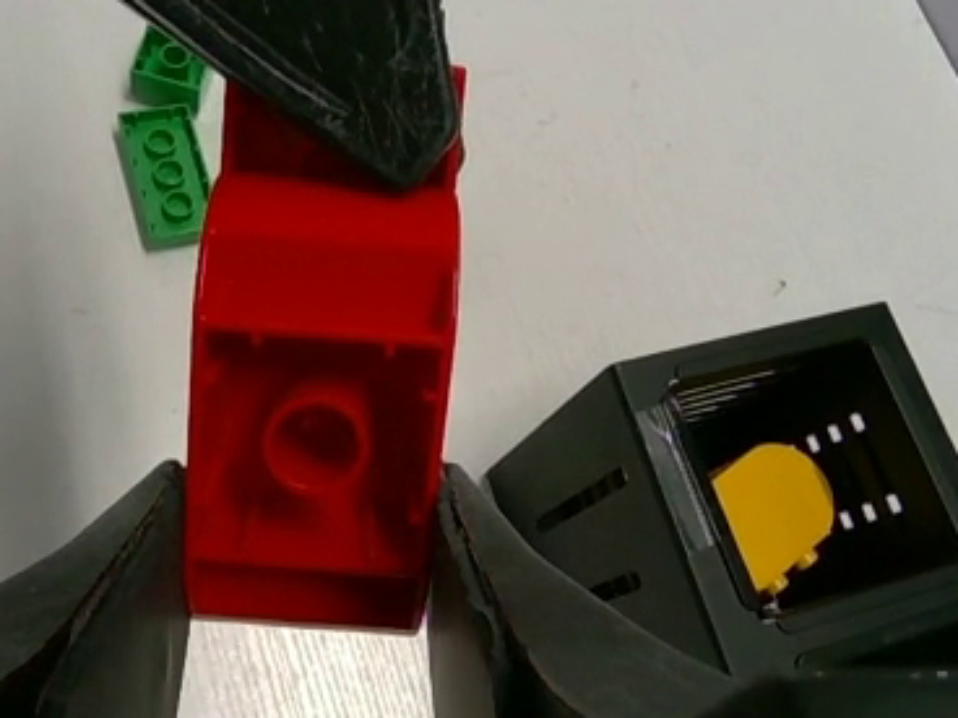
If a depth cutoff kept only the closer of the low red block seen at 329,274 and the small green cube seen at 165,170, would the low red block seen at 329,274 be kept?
yes

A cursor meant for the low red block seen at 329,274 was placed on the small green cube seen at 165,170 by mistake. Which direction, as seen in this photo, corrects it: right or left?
right

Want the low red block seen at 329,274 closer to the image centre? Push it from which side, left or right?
left

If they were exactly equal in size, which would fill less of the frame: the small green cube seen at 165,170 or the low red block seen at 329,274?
the small green cube

